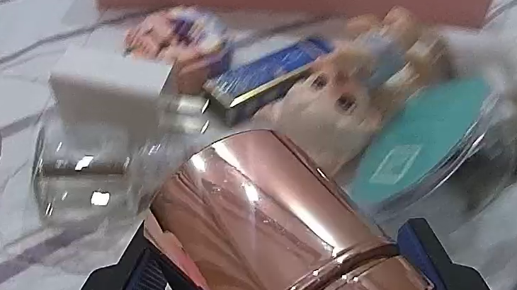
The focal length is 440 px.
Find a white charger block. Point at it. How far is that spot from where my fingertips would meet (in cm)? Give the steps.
Where the fingertips would meet: at (279, 227), depth ≈ 13.1 cm
White charger block: at (95, 86), depth ≈ 15.9 cm
Forward = object depth - fingertip depth = 15.9 - 13.1 = 2.8 cm
Right of the fingertips ≈ -7.2 cm
Down from the fingertips ≈ -4.5 cm
Total distance = √(forward² + right² + down²) = √(2.8² + (-7.2)² + (-4.5)²) = 8.9 cm
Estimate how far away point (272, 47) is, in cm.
24.3
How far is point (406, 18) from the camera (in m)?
0.183
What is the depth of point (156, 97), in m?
0.159
